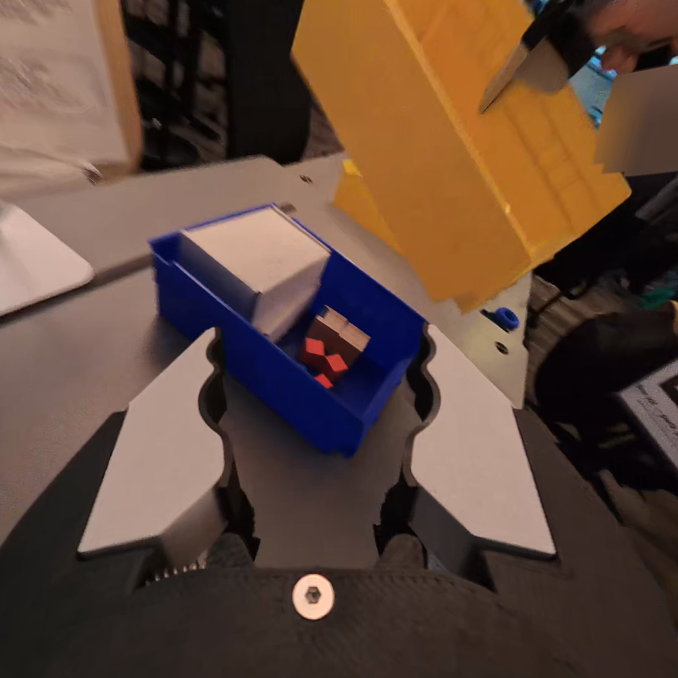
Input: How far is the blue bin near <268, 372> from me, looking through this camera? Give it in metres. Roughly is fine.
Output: 0.35 metres
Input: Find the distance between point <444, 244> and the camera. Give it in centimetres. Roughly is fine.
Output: 28 centimetres
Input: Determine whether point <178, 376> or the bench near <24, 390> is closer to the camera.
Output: Point <178, 376>
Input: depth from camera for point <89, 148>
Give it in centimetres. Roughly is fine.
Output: 31 centimetres
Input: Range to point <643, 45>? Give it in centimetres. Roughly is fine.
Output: 32 centimetres
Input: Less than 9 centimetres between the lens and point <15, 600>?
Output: Yes
